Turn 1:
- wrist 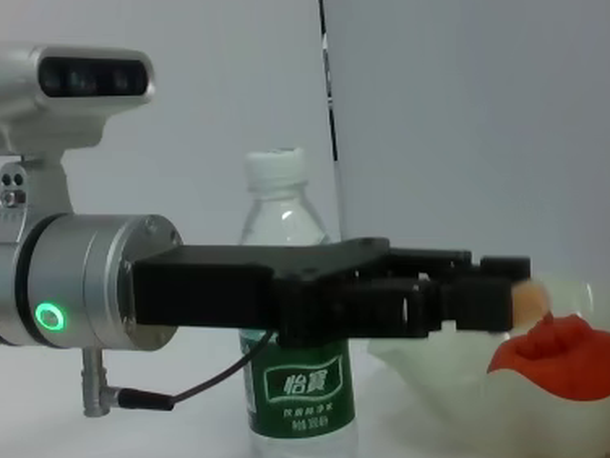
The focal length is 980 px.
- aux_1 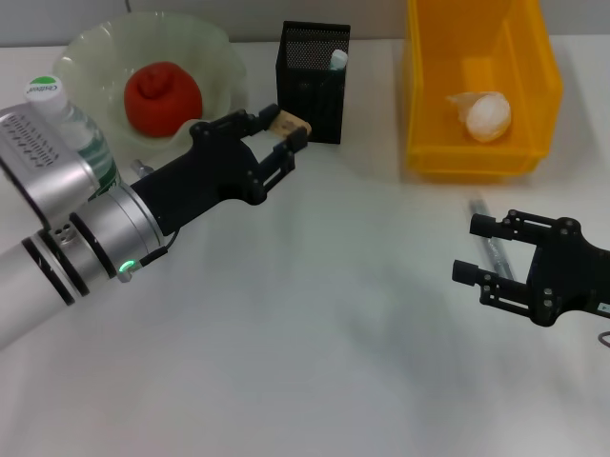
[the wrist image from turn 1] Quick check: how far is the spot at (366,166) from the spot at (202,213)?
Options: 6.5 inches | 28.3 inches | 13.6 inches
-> 6.5 inches
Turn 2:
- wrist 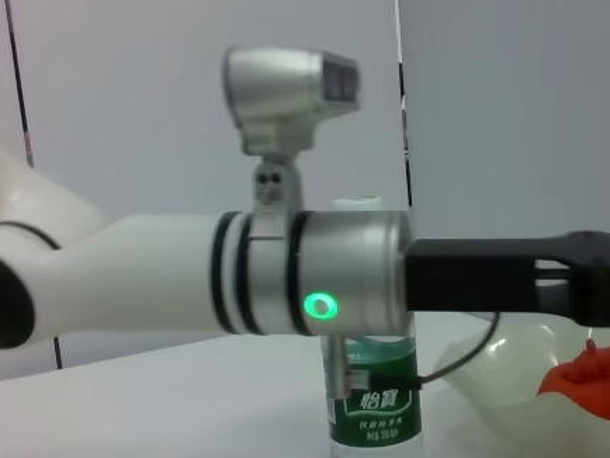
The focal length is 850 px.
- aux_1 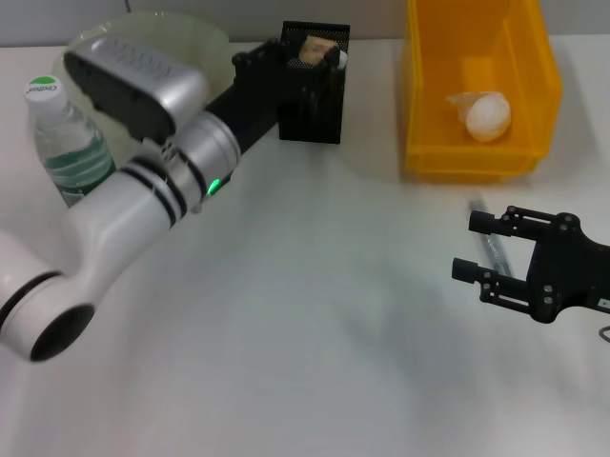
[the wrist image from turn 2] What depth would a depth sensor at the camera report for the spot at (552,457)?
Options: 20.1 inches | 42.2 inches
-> 20.1 inches
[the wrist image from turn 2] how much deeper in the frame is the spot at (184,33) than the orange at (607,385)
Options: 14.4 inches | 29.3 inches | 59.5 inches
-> 14.4 inches
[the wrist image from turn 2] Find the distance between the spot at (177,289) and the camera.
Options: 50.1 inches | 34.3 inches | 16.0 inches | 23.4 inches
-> 16.0 inches
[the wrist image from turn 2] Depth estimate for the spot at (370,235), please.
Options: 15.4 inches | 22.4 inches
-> 15.4 inches
